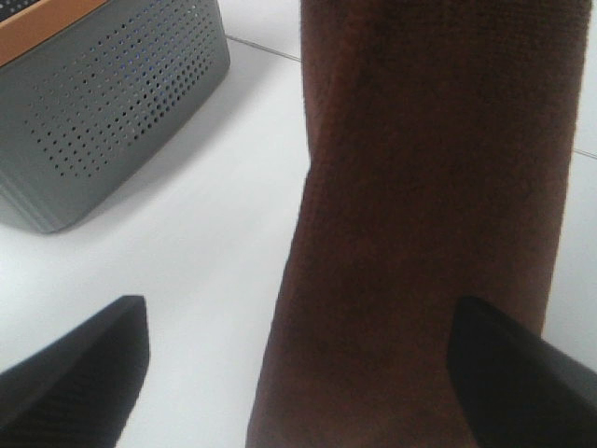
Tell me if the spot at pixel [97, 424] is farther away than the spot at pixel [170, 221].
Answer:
No.
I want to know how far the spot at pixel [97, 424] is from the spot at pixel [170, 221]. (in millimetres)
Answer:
My estimate is 246mm.
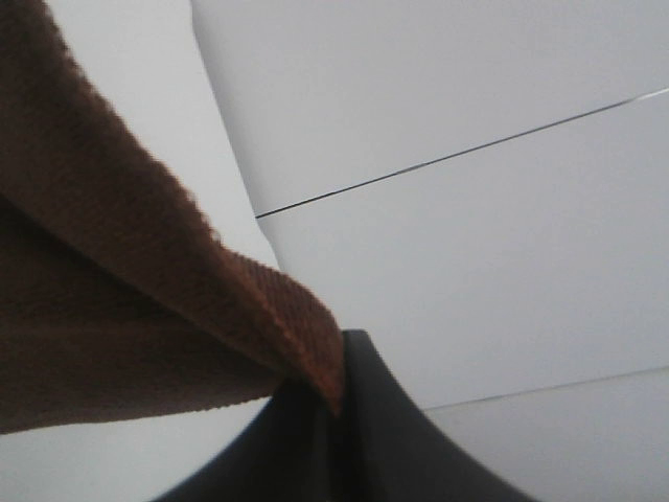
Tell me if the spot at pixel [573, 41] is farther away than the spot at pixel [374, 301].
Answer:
No.
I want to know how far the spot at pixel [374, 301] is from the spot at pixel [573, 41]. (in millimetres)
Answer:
My estimate is 362mm.
